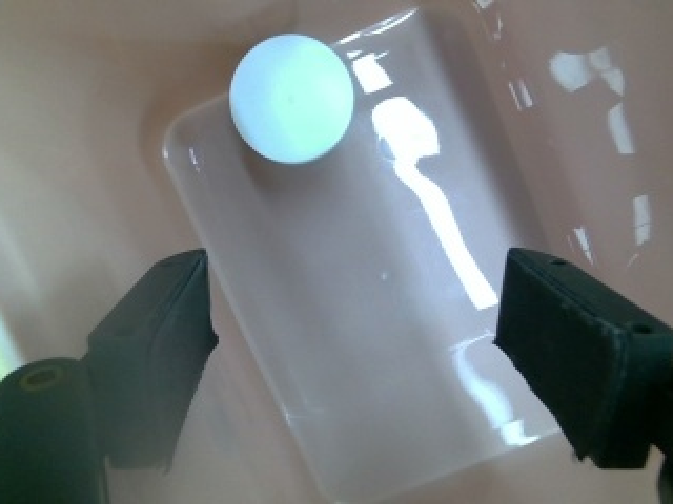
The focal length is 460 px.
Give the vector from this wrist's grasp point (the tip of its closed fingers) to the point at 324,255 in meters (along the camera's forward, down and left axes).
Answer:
(0.095, -0.005, 0.009)

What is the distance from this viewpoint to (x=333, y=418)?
21.9 centimetres

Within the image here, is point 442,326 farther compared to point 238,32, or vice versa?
point 442,326

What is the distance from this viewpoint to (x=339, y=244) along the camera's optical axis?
20.8 centimetres

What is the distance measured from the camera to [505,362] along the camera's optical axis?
217mm

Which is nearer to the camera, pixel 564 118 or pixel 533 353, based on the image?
pixel 533 353

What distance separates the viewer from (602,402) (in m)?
0.073

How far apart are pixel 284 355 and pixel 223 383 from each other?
0.032 meters

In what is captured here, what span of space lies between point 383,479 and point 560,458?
84 mm

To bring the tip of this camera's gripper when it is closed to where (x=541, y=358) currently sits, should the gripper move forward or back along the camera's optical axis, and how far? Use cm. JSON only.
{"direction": "back", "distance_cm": 2.4}

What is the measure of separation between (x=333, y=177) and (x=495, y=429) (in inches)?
5.58

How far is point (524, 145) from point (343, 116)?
0.321 feet

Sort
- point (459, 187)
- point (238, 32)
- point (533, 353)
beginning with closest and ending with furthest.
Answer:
point (533, 353), point (238, 32), point (459, 187)

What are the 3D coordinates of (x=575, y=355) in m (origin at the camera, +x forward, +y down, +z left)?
(0.079, 0.018, -0.040)

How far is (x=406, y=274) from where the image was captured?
21.0 centimetres

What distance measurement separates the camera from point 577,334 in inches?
3.07

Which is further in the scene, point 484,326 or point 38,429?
point 484,326

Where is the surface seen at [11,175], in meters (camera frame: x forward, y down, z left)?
(0.100, -0.017, 0.074)

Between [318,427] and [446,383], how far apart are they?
0.212 ft

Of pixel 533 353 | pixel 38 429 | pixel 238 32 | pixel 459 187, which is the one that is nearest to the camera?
pixel 38 429

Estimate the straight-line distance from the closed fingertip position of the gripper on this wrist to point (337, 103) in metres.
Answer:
0.061

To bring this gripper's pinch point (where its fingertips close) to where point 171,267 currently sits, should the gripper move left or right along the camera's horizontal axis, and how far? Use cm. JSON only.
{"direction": "left", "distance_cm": 3.6}

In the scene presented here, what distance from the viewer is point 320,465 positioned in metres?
0.223

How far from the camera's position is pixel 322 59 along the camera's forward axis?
14.1 centimetres

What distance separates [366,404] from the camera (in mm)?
218

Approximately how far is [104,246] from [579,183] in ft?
0.618

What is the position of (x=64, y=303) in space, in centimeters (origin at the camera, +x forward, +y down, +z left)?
(9.7, 1.1, 6.0)
